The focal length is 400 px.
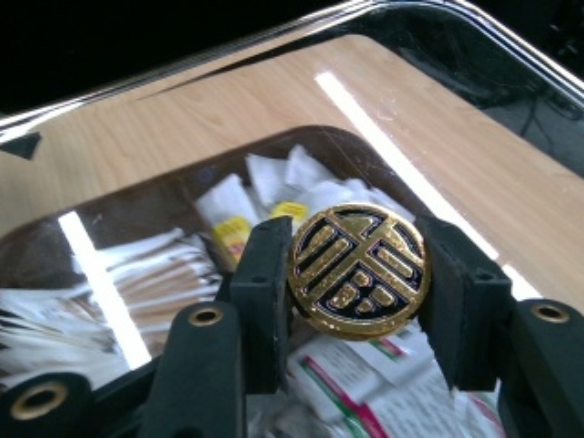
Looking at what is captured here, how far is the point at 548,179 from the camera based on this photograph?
35.0 centimetres

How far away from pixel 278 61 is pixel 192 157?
19.2 cm

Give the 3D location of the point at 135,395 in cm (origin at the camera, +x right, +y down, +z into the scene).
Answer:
(-2.5, 2.8, 6.5)

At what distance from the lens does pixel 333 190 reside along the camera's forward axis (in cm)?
26.7

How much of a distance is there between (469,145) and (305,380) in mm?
289

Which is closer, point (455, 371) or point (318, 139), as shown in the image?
point (455, 371)

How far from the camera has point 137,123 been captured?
16.07 inches

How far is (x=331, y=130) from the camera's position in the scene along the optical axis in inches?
11.75

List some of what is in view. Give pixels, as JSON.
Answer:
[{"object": "round gold-and-black knob", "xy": [358, 271]}]

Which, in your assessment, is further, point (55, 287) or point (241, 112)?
point (241, 112)

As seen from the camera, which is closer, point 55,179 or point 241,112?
point 55,179

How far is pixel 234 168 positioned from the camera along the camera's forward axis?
0.934 ft

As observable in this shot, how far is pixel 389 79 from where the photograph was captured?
1.506ft

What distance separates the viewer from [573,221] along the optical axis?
317mm

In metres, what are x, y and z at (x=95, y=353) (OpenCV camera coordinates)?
(-0.095, 0.065, 0.199)

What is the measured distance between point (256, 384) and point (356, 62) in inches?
18.66

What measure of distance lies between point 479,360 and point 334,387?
5.37 inches

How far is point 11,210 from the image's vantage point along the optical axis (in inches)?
13.13
